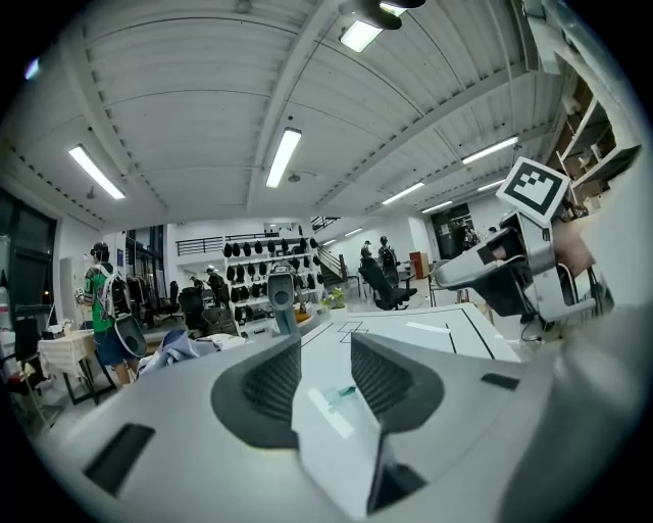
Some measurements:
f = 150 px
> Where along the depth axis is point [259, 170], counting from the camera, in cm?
About 208.6 cm from the camera.
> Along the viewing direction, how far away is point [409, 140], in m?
Maybe 1.918 m.
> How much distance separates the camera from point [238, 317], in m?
2.469 m from the camera.
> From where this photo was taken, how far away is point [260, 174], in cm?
229.7 cm, roughly.
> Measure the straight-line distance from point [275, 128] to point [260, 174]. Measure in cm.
Around 89.3 cm.
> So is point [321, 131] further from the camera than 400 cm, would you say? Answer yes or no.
no
